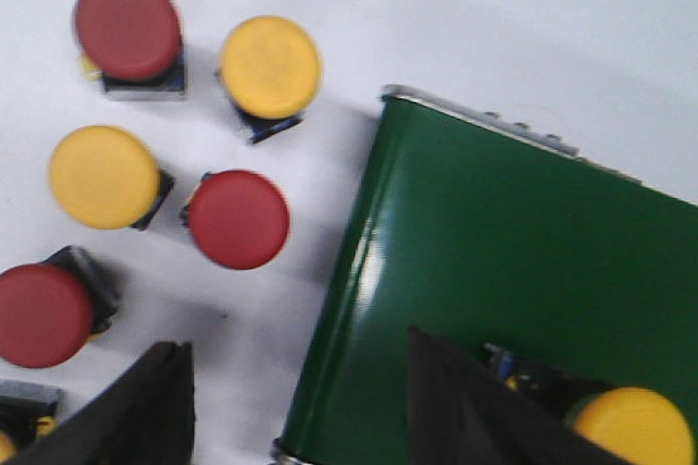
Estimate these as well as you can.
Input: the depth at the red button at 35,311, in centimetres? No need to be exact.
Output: 22 cm from the camera.
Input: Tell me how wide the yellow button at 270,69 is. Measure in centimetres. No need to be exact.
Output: About 4 cm.
